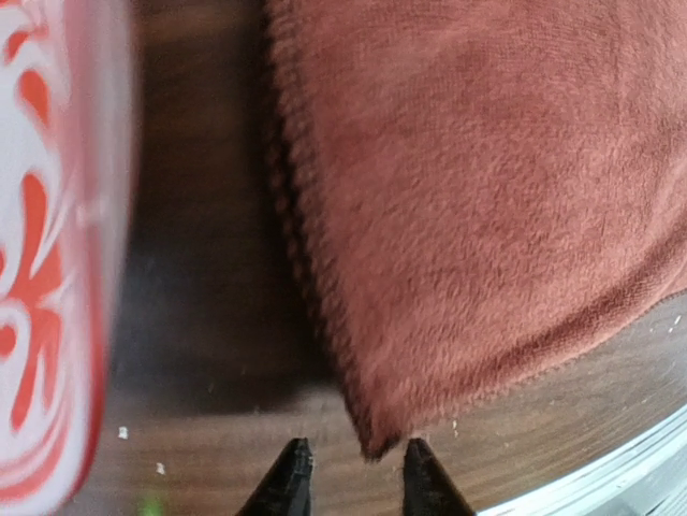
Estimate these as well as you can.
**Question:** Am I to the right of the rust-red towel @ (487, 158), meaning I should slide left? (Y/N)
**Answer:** N.

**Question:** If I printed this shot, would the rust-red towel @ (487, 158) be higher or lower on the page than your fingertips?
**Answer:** Higher.

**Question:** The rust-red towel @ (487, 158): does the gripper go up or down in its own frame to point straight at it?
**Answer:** up

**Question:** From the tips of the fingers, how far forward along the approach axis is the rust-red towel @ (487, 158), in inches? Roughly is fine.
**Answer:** 1

